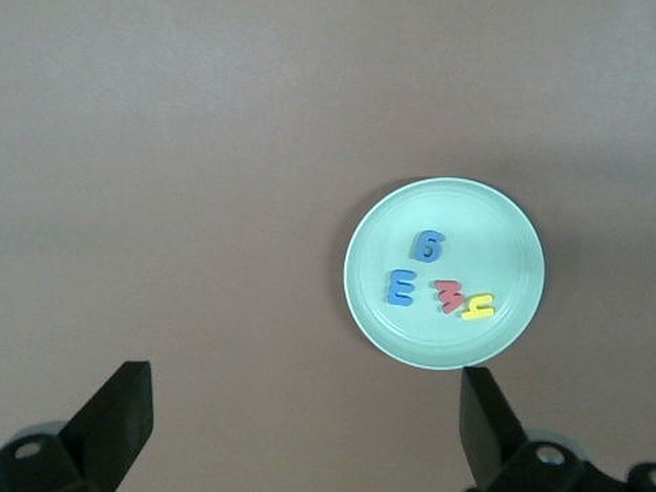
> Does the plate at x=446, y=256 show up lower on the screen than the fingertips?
No.
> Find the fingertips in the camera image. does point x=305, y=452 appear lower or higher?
In the camera image, point x=305, y=452 appears lower than the fingertips.
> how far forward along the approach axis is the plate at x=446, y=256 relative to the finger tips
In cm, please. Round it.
Close to 38 cm.
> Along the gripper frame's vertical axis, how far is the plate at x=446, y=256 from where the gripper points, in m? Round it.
Go 0.04 m down.
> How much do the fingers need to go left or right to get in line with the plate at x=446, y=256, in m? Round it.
About 0.12 m right.
